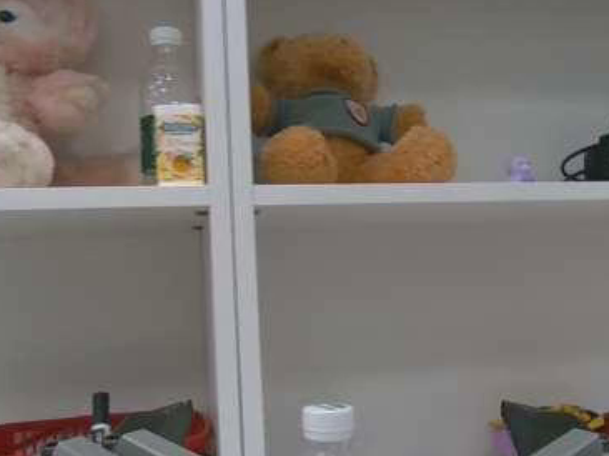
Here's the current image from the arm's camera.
The direct distance between the white-capped bottle near (328, 435) and the surface at (67, 320) works out to 46.3 cm.
Going straight from the surface at (509, 37) to the surface at (218, 138) covers 52.1 cm.
The white-capped bottle near (328, 435) lies at roughly 39.5 cm from the camera.
Between the surface at (478, 157) and the surface at (336, 74), the one closer to the camera is the surface at (336, 74).
The 3D distance between the surface at (478, 157) and the surface at (137, 188) comes to 50.0 cm.
